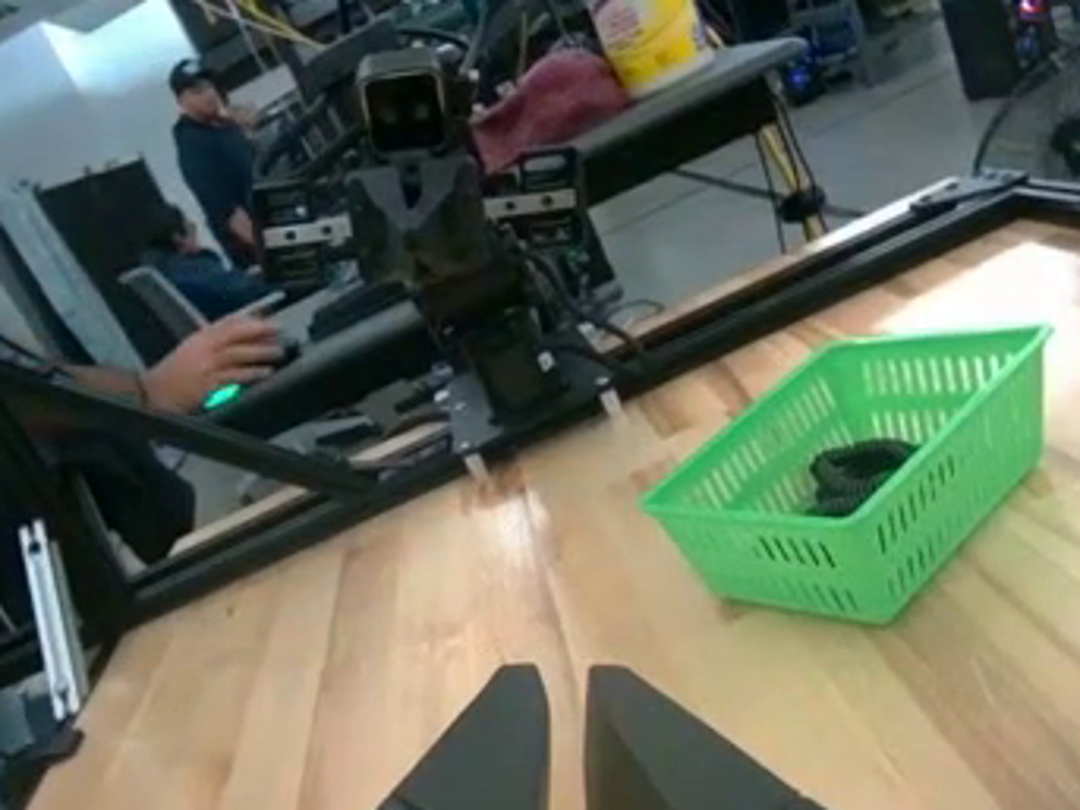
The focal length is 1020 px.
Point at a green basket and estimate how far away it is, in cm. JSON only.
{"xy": [845, 549], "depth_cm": 36.6}
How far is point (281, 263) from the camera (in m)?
0.571
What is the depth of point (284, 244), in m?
0.564
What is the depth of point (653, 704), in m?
0.093
